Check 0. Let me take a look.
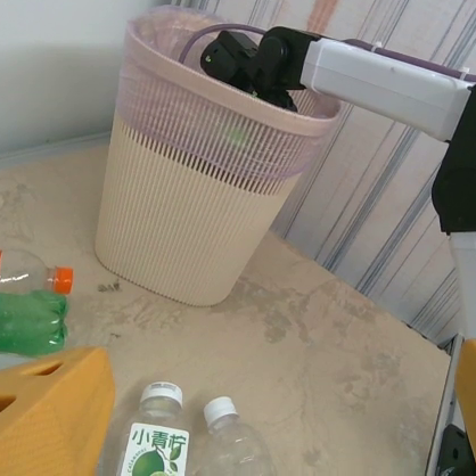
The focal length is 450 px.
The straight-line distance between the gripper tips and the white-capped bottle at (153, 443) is 36 cm.
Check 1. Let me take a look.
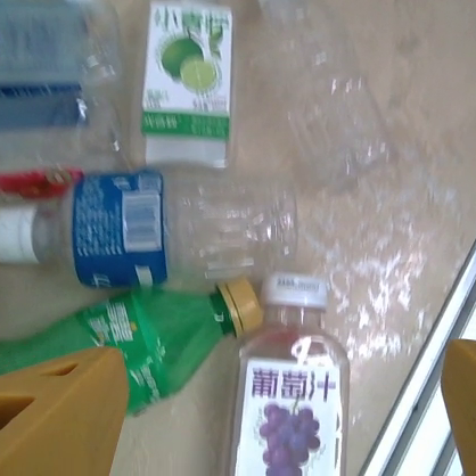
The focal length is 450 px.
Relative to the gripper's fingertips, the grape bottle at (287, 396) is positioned 0 cm to the right, 13 cm down and 10 cm forward.
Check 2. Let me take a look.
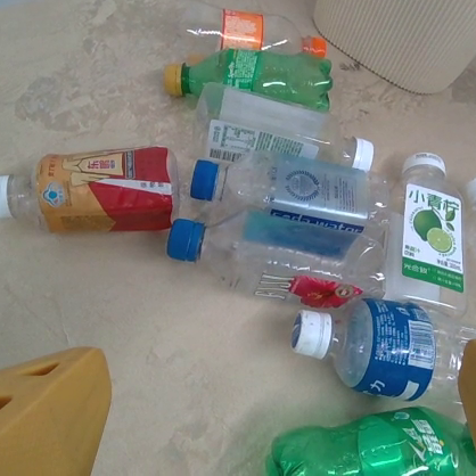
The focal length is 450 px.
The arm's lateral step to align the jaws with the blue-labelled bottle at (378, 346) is 6 cm to the right.
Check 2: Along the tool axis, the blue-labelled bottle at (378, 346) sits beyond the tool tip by 15 cm.
